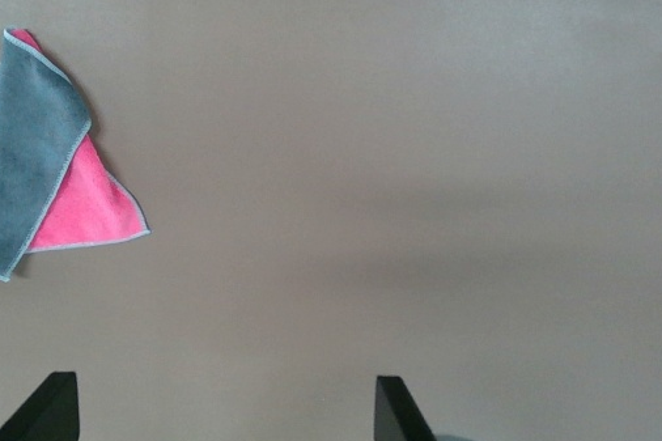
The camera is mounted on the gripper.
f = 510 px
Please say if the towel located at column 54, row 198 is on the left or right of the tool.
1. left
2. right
1
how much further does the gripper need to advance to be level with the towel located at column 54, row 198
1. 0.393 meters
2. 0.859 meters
1
